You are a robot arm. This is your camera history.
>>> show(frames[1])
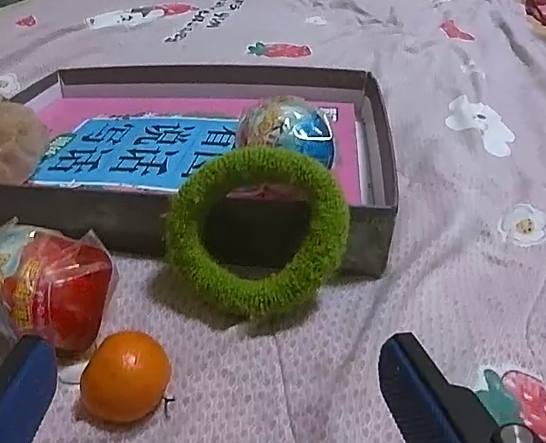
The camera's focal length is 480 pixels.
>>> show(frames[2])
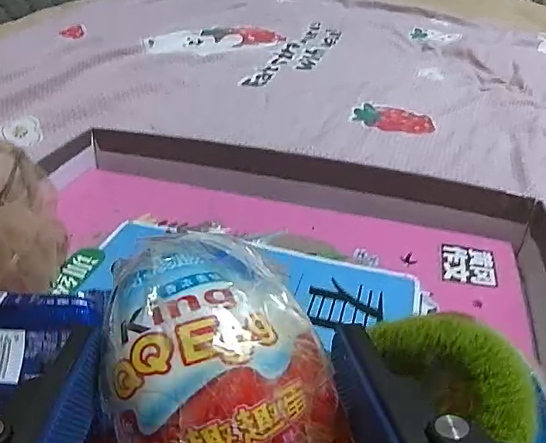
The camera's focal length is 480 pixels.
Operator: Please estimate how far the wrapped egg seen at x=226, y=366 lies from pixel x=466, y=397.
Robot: Approx. 6.3 cm.
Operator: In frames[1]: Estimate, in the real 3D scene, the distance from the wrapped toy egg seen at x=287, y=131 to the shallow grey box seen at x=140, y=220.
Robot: Approx. 8.7 cm.
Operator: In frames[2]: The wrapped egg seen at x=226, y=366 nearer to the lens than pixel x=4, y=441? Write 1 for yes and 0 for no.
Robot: 0
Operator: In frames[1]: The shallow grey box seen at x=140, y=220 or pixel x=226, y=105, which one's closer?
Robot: The shallow grey box seen at x=140, y=220.
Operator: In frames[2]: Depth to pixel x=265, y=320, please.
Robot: Approx. 9.7 cm.
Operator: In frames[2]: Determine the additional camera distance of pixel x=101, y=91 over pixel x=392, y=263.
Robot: Approx. 17.3 cm.
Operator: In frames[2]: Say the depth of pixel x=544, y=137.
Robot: Approx. 39.9 cm.
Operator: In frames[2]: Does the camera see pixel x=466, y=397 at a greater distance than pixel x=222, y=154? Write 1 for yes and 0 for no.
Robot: 0
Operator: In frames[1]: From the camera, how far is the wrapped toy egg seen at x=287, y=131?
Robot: Approx. 24.3 cm.
